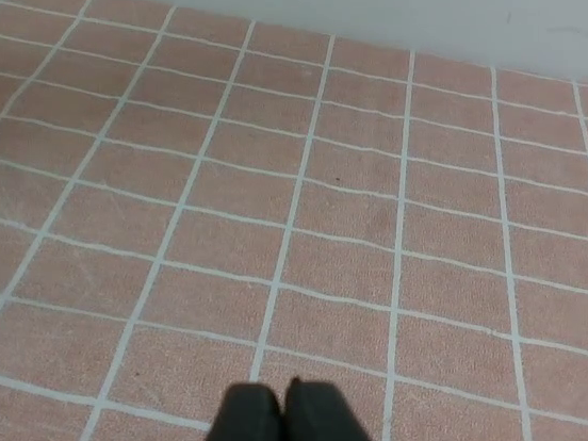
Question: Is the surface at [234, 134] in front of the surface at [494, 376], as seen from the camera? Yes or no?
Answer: no

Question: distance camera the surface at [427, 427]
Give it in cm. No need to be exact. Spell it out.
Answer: thirty-four centimetres

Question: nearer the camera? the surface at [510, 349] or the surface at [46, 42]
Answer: the surface at [510, 349]

